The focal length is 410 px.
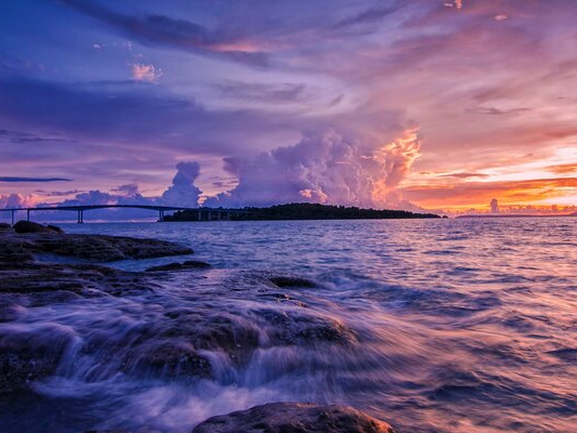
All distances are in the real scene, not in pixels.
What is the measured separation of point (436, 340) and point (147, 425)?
510cm

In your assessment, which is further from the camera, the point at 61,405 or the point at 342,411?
the point at 61,405

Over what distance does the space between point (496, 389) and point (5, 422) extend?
534 cm

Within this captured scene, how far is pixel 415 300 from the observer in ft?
35.2

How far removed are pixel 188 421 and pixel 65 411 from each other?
1280 mm

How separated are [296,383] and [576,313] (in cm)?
721

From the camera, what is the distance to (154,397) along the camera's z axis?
14.6 feet

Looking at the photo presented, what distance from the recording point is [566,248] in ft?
88.8

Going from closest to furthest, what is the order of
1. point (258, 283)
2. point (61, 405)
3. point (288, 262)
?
point (61, 405), point (258, 283), point (288, 262)

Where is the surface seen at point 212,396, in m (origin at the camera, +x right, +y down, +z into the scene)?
(-0.85, 2.02, 4.58)

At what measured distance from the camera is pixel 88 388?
15.5 feet

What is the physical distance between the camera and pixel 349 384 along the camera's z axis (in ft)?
17.2

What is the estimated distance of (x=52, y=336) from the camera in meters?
5.66

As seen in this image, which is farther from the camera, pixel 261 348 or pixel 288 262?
pixel 288 262

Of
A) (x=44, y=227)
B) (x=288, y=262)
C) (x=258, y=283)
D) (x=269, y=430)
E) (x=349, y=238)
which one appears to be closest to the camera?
(x=269, y=430)

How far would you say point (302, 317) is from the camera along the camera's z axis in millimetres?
7224

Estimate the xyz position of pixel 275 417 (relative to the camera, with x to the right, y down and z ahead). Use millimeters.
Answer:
(-104, 1581, 3236)

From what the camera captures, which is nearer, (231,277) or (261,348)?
(261,348)

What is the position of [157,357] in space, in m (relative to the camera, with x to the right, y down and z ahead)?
(-1.65, 1.78, 5.15)

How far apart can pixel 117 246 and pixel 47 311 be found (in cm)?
1389

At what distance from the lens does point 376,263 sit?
1901 centimetres

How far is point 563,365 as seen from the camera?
595 cm

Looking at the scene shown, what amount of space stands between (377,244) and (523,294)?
22.1 metres
